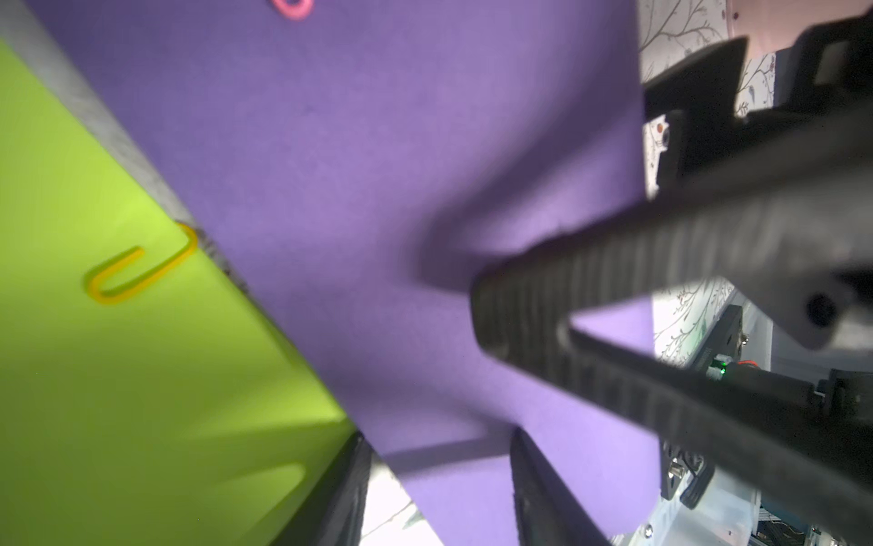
vertical aim offset for the yellow-orange paperclip near (146,280), gripper frame: 58 millimetres up
the yellow-orange paperclip near (146,280) lateral offset from jaws: 61 millimetres to the left
lateral correction for the lime green document near (118,377): Left
vertical error from the tool axis to the lime green document near (118,377), wrist view: 41 millimetres up
